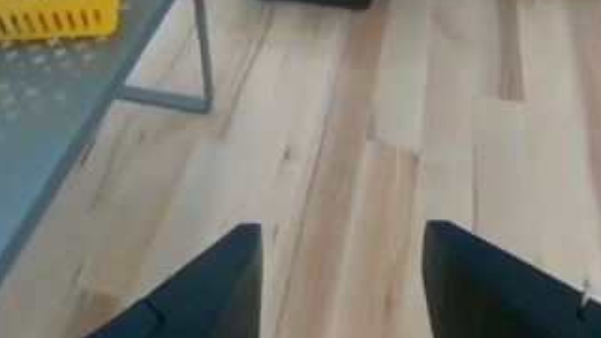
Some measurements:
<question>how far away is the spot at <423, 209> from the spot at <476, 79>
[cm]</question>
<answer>16.6 centimeters.</answer>
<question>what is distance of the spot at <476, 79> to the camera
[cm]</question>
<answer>55.6 centimeters.</answer>
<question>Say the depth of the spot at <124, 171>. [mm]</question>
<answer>467 millimeters.</answer>
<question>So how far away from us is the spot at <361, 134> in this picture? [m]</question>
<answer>0.505 meters.</answer>
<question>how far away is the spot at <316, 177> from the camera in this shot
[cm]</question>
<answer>47.2 centimeters.</answer>
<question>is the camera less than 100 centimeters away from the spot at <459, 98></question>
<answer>Yes.</answer>
